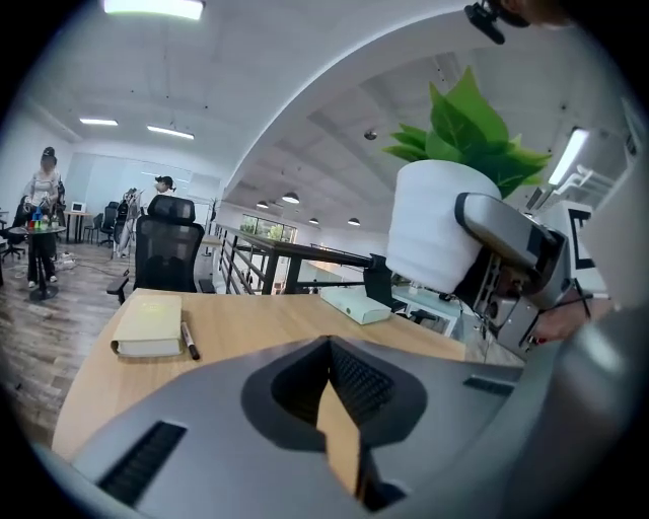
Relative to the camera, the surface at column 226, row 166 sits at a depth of 12 feet.
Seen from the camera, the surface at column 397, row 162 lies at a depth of 11 feet.
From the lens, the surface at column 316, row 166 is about 15 feet away.
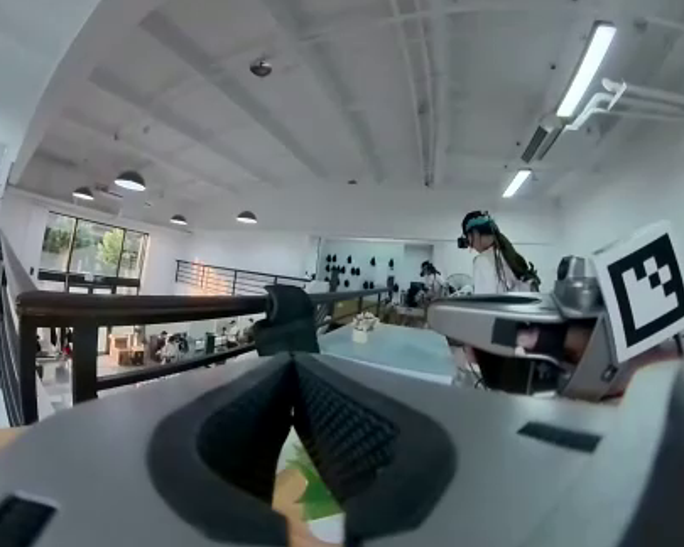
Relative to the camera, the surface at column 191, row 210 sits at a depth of 20 feet.
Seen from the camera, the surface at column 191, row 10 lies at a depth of 5 feet.
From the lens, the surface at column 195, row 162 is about 16 feet away.
